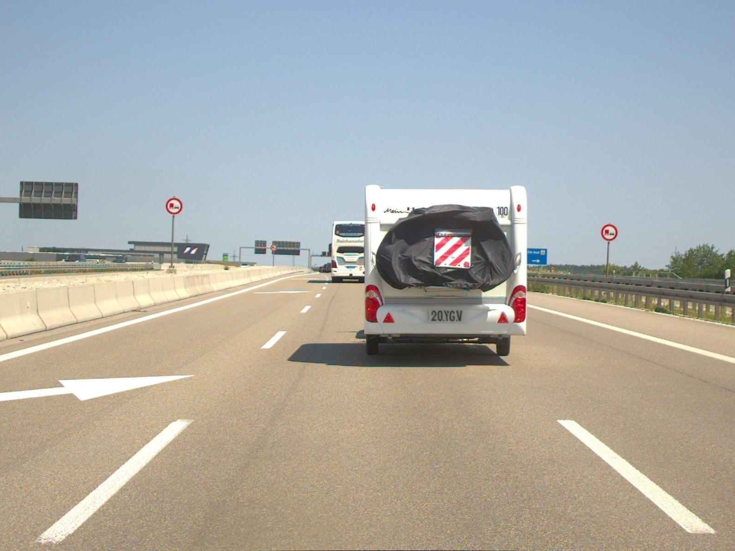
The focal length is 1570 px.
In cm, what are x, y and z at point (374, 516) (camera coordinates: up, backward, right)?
(-141, -930, 4)

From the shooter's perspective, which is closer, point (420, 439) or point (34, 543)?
point (34, 543)

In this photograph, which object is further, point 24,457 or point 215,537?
point 24,457

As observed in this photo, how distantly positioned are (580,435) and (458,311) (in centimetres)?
724

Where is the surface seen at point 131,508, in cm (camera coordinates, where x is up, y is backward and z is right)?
(-139, -947, -142)

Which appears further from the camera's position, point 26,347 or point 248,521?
point 26,347

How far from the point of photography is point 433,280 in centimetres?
2013

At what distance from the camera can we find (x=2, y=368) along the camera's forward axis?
20.7 meters

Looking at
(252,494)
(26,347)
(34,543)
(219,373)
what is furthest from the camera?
(26,347)

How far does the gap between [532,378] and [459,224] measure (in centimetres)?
218

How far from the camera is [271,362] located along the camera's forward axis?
74.0 ft

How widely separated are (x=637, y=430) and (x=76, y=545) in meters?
6.97

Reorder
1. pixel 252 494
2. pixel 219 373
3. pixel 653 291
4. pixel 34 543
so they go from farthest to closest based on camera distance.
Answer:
pixel 653 291
pixel 219 373
pixel 252 494
pixel 34 543

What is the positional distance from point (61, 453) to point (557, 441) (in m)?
4.06

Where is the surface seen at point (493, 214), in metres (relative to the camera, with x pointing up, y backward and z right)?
(0.78, -20.20, 1.61)

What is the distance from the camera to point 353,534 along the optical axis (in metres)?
8.70

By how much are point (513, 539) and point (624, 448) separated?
4.35m

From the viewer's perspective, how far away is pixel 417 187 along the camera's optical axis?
2099 centimetres

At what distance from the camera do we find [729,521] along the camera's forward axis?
30.1 ft

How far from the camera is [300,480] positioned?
419 inches

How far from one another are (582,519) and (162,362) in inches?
532

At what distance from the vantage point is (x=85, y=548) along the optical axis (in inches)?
323

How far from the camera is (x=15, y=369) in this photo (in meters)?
20.4
